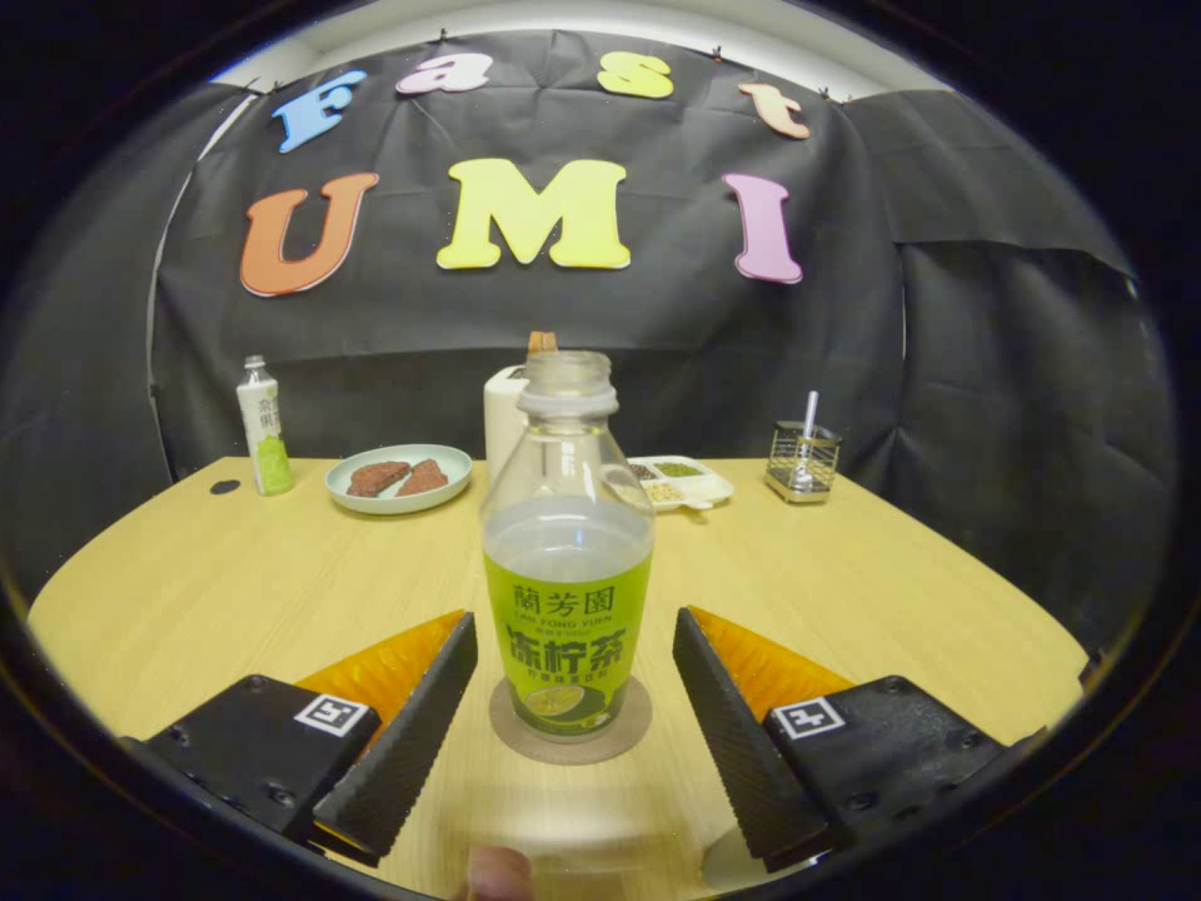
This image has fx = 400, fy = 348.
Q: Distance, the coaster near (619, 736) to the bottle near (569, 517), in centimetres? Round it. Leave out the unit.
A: 16
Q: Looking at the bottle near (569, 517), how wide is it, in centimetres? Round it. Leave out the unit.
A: 6
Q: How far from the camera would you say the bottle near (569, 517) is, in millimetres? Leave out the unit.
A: 125
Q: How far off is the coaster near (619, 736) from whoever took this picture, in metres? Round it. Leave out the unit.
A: 0.16
